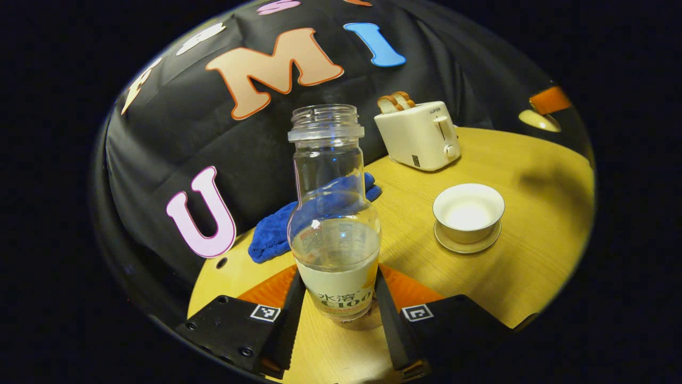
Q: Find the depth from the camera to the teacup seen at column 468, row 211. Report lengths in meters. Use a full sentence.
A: Looking through the camera, the teacup seen at column 468, row 211 is about 0.163 meters away.
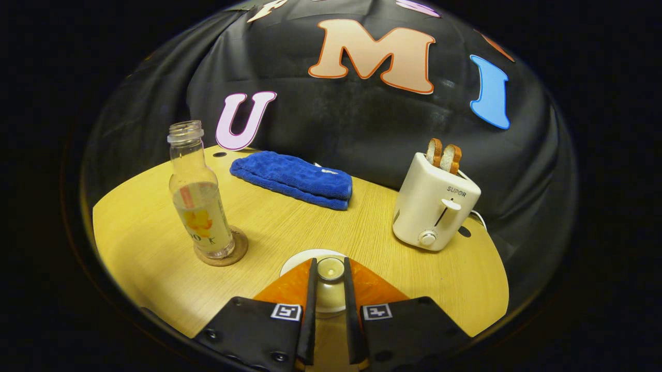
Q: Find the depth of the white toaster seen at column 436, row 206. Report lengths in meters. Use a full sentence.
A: Looking through the camera, the white toaster seen at column 436, row 206 is about 0.227 meters away.
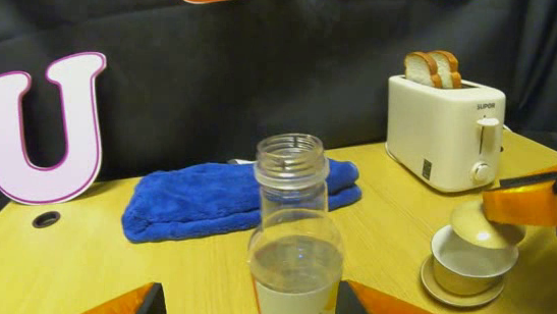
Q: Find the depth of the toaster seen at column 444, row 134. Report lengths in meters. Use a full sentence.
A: Looking through the camera, the toaster seen at column 444, row 134 is about 0.408 meters away.
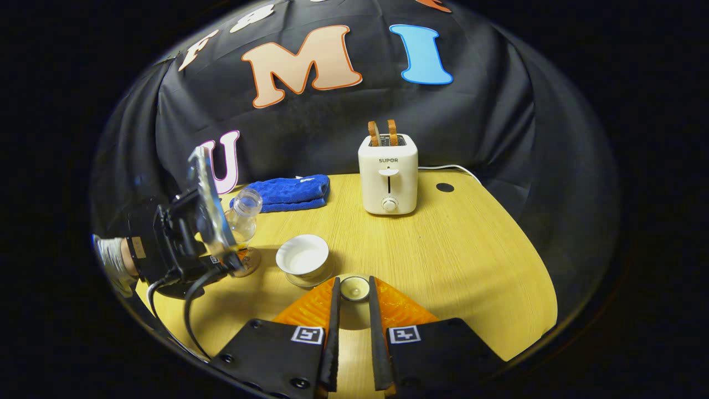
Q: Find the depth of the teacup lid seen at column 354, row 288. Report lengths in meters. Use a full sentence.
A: Looking through the camera, the teacup lid seen at column 354, row 288 is about 0.131 meters away.
